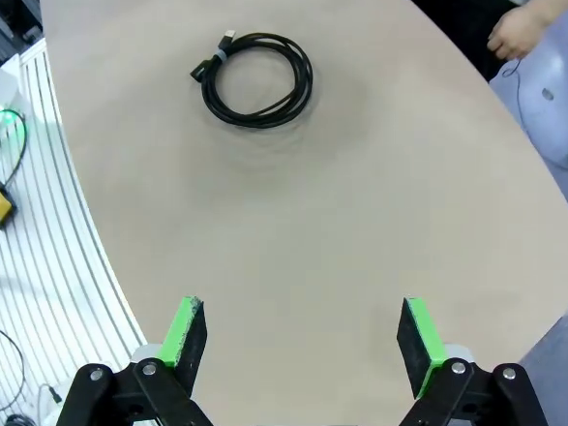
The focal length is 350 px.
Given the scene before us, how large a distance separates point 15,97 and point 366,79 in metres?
0.81

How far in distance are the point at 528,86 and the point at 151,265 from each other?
194.0 cm

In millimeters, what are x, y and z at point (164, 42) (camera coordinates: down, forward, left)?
(-270, 488, 191)

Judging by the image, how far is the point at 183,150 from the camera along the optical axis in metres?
0.44

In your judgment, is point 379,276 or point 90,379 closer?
point 90,379

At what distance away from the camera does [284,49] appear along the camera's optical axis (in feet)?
1.50

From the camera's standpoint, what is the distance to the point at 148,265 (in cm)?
40.8

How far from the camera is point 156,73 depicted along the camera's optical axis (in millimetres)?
474

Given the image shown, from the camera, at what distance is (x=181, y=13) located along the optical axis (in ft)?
1.65

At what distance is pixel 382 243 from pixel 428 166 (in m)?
0.12

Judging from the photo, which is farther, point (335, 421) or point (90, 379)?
point (335, 421)

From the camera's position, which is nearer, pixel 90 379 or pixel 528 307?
pixel 90 379

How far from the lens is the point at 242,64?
0.47m

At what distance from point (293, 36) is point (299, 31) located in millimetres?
14

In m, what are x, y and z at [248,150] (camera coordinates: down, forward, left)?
(-0.079, 0.438, 0.045)

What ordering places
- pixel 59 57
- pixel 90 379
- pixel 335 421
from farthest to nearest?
pixel 59 57, pixel 335 421, pixel 90 379

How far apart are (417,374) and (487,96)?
0.49 m

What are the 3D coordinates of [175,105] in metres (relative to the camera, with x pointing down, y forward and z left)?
(-0.150, 0.458, 0.152)

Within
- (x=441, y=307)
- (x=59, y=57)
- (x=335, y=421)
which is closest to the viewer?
(x=335, y=421)

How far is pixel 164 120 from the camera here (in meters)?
0.45

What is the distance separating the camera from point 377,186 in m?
0.42

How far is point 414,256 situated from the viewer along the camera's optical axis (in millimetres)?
401

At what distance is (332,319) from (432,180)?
21.6 centimetres
